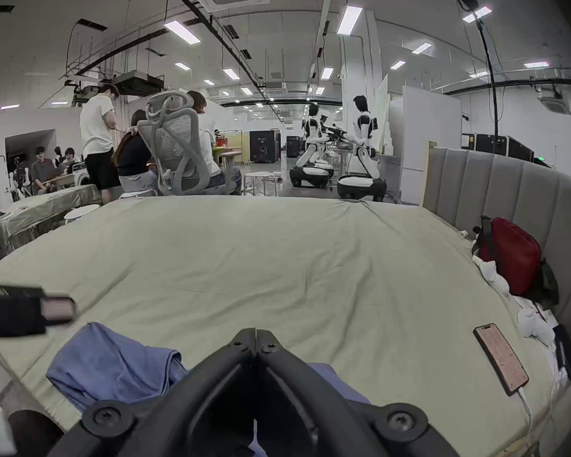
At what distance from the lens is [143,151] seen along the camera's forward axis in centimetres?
144.4

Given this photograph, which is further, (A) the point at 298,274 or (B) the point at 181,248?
(B) the point at 181,248

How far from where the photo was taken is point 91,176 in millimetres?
1515

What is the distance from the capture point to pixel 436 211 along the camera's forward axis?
92.3 centimetres

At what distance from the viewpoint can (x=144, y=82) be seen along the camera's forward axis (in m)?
4.416

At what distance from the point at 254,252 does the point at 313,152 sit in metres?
3.474

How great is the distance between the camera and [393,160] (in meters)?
3.041

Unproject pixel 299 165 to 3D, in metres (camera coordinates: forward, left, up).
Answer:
(3.742, -0.263, 1.129)

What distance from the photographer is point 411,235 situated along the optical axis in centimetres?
69.1

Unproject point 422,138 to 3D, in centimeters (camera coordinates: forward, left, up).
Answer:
(246.1, -195.7, 125.6)

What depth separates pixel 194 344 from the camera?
0.267 m

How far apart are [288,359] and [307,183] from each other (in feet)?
12.615

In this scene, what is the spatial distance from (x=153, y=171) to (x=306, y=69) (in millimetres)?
7204

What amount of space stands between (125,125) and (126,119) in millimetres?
222

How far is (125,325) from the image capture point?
26.8 cm

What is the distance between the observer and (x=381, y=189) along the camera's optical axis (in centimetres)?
275.7

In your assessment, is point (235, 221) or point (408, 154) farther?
point (408, 154)

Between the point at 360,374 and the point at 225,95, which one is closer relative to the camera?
the point at 360,374

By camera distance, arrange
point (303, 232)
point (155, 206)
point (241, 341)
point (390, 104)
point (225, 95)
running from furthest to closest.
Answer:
point (225, 95) > point (390, 104) > point (155, 206) > point (303, 232) > point (241, 341)

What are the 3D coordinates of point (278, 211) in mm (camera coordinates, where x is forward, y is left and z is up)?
(881, 29, 70)

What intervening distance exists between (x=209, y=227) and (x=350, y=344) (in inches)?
22.92

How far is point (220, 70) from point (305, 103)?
10.498ft

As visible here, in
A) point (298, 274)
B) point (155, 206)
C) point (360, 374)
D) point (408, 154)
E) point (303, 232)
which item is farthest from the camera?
point (408, 154)
